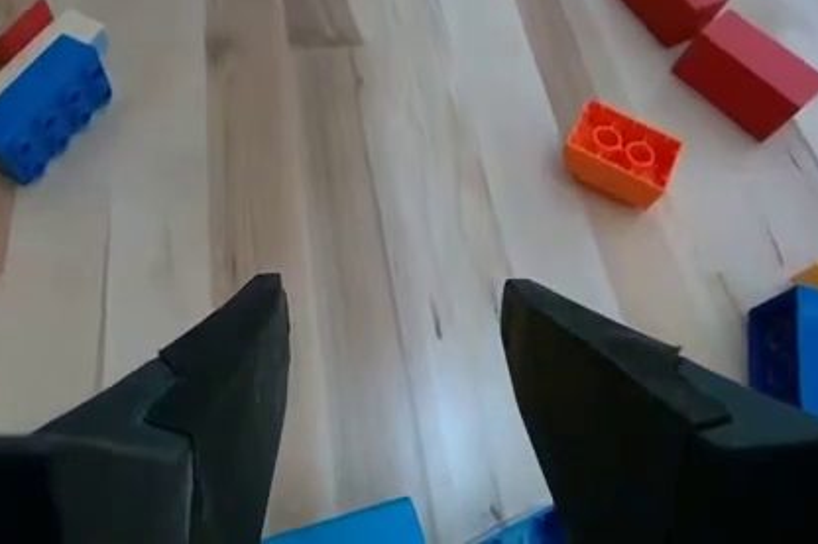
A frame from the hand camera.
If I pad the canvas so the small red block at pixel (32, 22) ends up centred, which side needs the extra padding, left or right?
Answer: left
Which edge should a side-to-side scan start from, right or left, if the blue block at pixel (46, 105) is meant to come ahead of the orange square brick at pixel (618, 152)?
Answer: left
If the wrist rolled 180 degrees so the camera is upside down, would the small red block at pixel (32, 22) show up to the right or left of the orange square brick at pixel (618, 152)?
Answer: right
